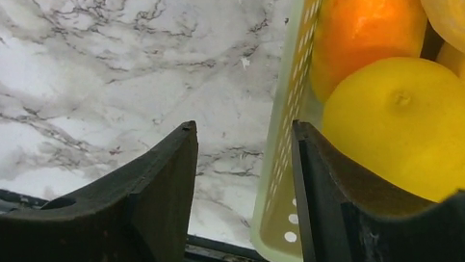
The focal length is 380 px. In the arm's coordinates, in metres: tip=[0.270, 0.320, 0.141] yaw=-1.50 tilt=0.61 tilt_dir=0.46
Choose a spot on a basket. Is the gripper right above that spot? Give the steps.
Basket: pixel (301, 41)
Going straight down, the gripper lands at: (271, 95)
Error right in the picture ≈ 0.012 m
Error up in the picture ≈ 0.023 m
Picture right, in the arm's axes = (cos(yaw), sin(yaw)) = (cos(-1.50), sin(-1.50)) = (0.071, -0.997)
Picture up, in the arm's axes = (-sin(yaw), cos(yaw)) = (0.997, 0.071)
Move = error right · picture right + error up · picture up = 0.012 · (0.071, -0.997) + 0.023 · (0.997, 0.071) = (0.024, -0.010) m
New position = tip + move = (0.270, 0.320) + (0.024, -0.010) = (0.294, 0.310) m
Distance to move = √(0.024² + (-0.010)²) = 0.026 m
Lined up (within 0.02 m)? 0.026 ≥ 0.02, so no
